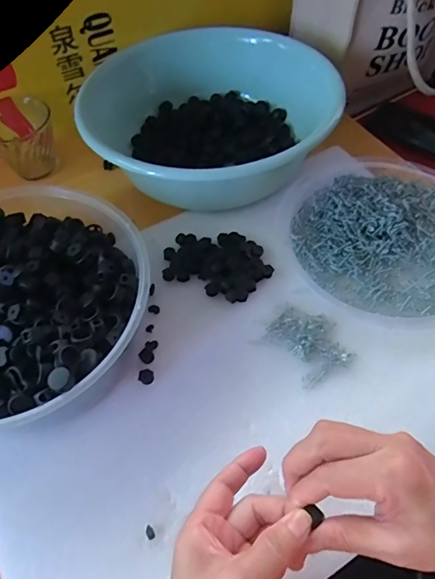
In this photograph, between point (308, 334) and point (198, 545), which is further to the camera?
point (308, 334)

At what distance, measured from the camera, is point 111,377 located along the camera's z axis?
0.421 meters

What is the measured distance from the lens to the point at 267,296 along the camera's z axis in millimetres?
474

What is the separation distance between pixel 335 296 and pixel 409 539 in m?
0.249

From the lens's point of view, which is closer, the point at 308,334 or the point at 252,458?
the point at 252,458

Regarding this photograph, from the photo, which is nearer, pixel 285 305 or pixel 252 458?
pixel 252 458

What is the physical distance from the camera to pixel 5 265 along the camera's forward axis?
0.386m

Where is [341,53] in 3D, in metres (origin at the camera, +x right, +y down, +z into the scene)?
(0.177, -0.338, 0.625)

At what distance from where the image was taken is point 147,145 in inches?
24.32

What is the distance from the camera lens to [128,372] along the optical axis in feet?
1.397

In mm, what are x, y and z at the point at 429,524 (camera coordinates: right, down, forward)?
(123, 136, 252)

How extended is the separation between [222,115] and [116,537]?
1.712 ft

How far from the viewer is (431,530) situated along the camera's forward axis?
0.251 m

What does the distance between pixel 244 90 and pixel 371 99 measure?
0.204 meters

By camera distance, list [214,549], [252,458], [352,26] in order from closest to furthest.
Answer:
1. [214,549]
2. [252,458]
3. [352,26]

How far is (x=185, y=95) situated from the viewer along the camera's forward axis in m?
0.657

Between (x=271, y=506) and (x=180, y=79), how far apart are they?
0.574 meters

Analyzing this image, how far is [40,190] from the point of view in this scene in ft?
1.462

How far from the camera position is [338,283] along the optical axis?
47.2cm

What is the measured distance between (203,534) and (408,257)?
35.8cm

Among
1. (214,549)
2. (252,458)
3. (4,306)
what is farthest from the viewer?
(4,306)

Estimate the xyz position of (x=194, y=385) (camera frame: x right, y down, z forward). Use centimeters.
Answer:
(-2.2, 9.3, 42.4)

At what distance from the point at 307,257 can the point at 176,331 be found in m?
0.168
